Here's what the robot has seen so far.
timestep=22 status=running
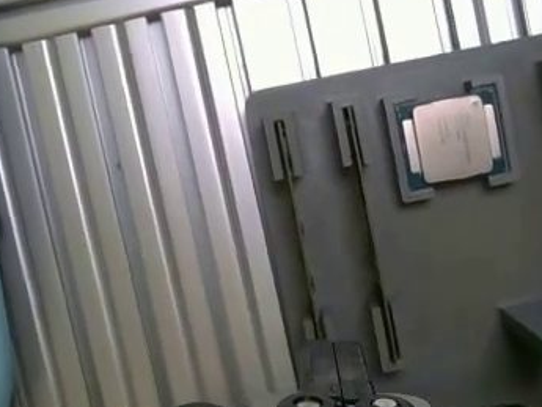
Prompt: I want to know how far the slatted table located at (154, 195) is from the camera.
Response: 14.0 inches

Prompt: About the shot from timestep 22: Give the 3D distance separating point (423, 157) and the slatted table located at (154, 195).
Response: 6.0 inches

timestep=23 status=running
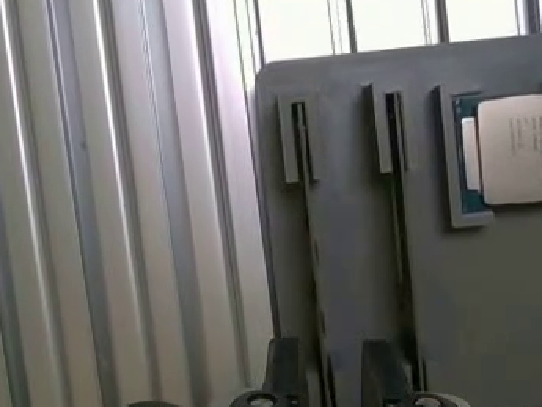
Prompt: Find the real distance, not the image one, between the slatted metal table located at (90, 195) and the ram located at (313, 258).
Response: 4.0 inches

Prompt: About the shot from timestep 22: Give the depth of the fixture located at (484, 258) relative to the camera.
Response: 13.5 inches

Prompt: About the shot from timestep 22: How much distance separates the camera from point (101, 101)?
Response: 14.0 inches

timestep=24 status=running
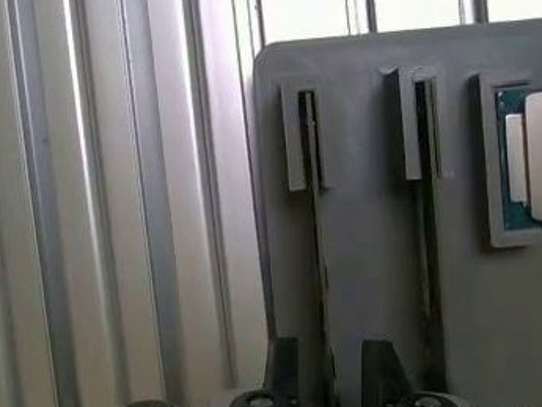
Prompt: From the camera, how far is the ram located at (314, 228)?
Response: 8.4 inches

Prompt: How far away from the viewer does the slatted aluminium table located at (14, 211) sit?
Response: 8.9 inches

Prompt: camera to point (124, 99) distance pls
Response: 8.8 inches

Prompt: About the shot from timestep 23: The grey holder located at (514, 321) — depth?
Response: 10.3 inches

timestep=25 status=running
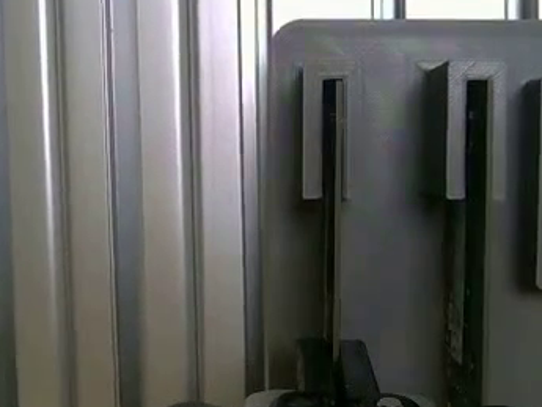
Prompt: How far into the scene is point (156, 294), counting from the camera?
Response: 7.4 inches

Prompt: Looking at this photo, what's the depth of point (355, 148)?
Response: 6.9 inches

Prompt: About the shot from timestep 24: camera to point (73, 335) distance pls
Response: 9.0 inches

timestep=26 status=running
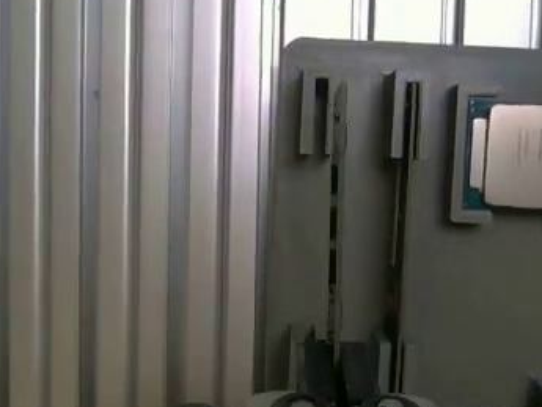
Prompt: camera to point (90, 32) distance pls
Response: 10.8 inches

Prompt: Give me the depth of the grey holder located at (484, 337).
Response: 10.6 inches

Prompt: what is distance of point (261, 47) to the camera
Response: 10.7 inches

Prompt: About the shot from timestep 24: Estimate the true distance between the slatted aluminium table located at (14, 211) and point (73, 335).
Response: 2.0 inches

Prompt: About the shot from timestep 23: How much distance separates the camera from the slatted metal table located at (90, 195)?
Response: 10.7 inches

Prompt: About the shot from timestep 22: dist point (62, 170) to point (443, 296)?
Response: 8.9 inches

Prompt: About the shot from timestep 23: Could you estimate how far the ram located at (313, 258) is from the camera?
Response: 10.2 inches

